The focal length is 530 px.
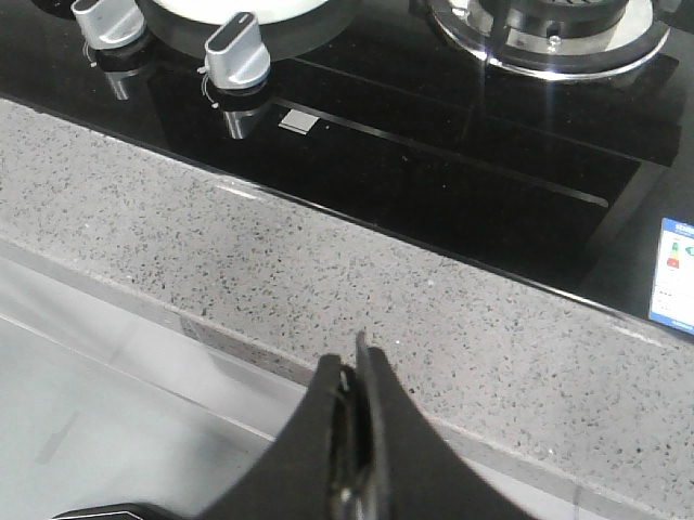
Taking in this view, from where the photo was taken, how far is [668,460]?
0.780 feet

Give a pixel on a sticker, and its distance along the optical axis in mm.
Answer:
(677,271), 281 mm

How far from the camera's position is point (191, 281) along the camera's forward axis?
0.931 ft

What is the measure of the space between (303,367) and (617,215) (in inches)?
7.57

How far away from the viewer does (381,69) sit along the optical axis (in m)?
0.361

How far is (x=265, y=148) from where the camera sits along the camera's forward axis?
326mm

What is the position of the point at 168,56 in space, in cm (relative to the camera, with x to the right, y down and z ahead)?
(-11.9, -13.0, 36.6)

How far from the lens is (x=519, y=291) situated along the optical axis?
0.279m

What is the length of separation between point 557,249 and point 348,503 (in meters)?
0.238

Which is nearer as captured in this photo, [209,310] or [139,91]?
[209,310]

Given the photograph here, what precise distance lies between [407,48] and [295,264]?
18.3cm

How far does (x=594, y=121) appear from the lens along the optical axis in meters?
0.336

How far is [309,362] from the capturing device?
26.2cm

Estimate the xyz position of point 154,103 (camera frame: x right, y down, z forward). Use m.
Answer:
(-0.121, -0.092, 0.345)

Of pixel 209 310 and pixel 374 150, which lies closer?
pixel 209 310

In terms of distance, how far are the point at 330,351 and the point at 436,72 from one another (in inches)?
8.12

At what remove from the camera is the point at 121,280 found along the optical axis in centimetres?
28.4

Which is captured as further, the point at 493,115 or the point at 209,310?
the point at 493,115
